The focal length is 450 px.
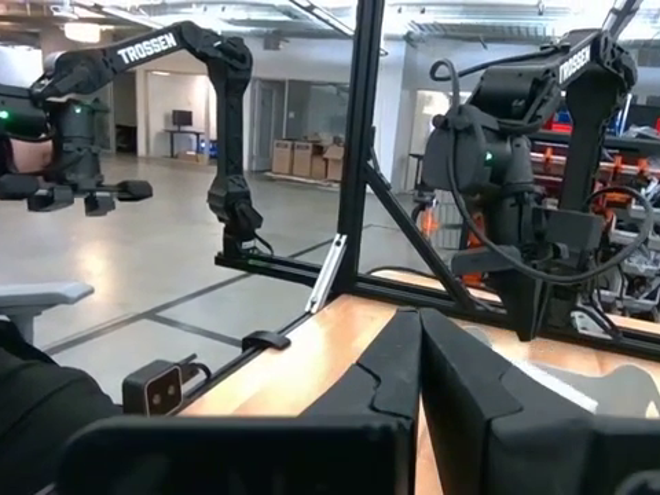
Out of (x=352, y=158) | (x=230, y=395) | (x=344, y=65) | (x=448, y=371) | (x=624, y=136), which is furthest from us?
(x=344, y=65)

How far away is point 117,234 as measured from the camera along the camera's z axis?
3.741 meters

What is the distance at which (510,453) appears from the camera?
0.157 feet

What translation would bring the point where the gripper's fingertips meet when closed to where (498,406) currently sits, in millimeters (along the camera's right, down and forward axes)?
(1, 3, -50)

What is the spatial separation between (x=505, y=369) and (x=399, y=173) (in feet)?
15.969

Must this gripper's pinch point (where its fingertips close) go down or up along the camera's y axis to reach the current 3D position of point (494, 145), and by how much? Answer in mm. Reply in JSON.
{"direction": "up", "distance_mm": 117}

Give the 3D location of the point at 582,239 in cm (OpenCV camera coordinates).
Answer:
(23.1, -0.7, 38.6)

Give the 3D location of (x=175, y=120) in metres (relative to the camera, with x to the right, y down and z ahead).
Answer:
(-1.672, -1.390, 5.049)

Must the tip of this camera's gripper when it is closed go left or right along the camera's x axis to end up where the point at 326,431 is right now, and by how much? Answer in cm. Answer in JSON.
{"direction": "left", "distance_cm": 2.1}

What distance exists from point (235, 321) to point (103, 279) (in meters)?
0.988

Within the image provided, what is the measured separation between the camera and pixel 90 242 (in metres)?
3.506

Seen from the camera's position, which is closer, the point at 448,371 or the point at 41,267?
the point at 448,371

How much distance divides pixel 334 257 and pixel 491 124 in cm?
38.5

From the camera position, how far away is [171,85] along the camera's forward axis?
16.284 ft

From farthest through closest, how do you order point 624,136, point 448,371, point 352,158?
point 624,136
point 352,158
point 448,371

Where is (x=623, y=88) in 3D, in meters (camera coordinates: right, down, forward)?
(0.358, -0.194, 0.508)

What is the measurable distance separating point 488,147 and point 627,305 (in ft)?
5.913

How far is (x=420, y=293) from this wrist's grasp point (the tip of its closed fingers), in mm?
668

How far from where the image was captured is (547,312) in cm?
65.1

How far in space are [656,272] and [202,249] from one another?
2969 millimetres

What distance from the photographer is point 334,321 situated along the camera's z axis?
26.26 inches

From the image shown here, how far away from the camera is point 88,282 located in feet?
9.153

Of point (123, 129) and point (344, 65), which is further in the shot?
point (123, 129)

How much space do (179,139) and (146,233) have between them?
165.2 cm

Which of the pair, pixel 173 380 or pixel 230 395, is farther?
pixel 230 395

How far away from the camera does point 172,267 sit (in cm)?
311.7

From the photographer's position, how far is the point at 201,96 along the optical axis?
4926 millimetres
